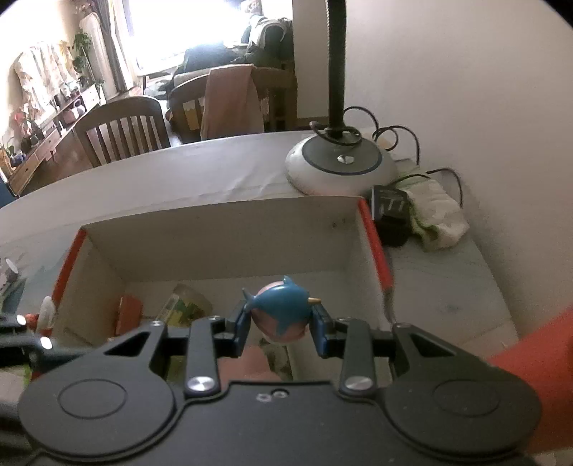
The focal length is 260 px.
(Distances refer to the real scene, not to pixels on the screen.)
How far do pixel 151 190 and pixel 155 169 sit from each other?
6.5 cm

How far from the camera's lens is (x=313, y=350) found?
235mm

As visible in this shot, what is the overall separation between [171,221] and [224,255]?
6.2 cm

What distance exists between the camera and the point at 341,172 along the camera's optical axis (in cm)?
34.1

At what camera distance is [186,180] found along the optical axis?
40.4 cm

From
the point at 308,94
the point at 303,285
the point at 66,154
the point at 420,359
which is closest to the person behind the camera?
the point at 420,359

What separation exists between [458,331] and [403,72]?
1.725 ft

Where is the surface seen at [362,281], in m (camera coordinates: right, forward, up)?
(0.069, 0.212, -0.025)

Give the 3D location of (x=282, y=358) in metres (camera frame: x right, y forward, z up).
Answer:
(0.004, 0.208, -0.087)

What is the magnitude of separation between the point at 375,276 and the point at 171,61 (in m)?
3.16

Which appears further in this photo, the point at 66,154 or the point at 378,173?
the point at 66,154

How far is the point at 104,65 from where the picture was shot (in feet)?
7.99

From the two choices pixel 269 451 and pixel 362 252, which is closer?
pixel 269 451

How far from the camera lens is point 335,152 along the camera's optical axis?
36.9cm

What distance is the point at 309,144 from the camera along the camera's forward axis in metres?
0.39

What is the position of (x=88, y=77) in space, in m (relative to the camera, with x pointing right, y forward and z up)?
(-2.453, 2.306, 2.256)

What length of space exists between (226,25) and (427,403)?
404.6 centimetres

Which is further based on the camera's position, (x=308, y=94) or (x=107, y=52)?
(x=107, y=52)

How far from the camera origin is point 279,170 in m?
0.40

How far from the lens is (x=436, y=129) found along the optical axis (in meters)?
0.40

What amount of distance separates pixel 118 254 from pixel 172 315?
0.09 m

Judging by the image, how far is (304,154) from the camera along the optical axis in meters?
0.38

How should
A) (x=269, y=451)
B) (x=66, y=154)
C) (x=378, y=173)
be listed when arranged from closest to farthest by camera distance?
1. (x=269, y=451)
2. (x=378, y=173)
3. (x=66, y=154)
